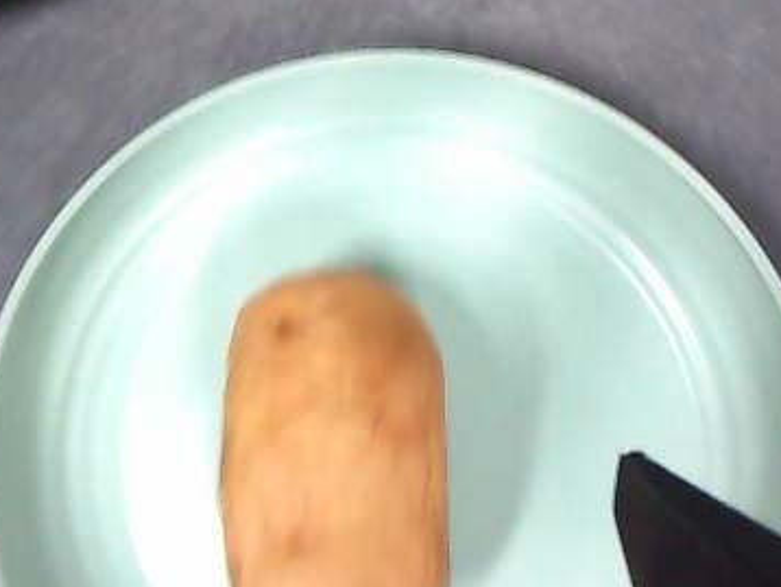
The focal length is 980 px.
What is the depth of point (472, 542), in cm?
24.4
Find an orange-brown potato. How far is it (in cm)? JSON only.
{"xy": [332, 409], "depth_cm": 20.5}
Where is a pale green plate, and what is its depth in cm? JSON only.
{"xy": [609, 315], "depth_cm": 24.8}
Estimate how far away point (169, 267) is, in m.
0.262
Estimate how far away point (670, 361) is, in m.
0.244
